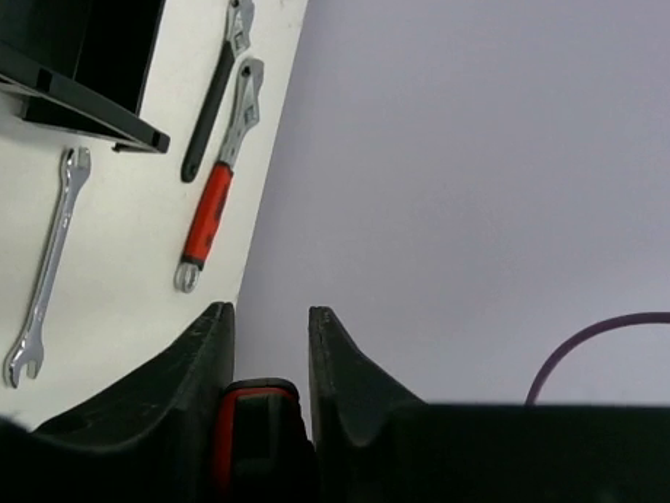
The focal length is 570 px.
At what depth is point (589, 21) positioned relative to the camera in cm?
74.9

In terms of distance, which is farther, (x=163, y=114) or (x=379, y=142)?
(x=379, y=142)

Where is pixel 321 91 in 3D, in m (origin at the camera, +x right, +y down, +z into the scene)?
(-0.020, -0.218, 0.778)

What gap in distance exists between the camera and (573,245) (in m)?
0.732

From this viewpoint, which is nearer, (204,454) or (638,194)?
(204,454)

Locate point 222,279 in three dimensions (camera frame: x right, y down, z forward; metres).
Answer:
(-0.131, 0.032, 0.652)

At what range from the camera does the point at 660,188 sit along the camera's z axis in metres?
0.726

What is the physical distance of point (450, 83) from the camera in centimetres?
76.2

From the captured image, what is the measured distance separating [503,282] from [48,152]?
1.892 feet

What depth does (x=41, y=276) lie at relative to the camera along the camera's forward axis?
32.7 cm

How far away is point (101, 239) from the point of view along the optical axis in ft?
1.261

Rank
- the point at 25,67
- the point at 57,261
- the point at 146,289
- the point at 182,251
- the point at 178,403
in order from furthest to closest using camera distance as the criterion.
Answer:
1. the point at 182,251
2. the point at 146,289
3. the point at 57,261
4. the point at 25,67
5. the point at 178,403

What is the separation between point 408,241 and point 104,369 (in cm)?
43.9

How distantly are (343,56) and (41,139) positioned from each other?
1.786 ft

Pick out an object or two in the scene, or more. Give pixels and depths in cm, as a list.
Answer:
- knife (257, 458): 10.2 cm

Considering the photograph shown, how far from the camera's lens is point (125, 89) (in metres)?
0.315

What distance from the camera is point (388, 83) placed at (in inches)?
30.31

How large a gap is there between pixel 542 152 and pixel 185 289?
1.592 ft
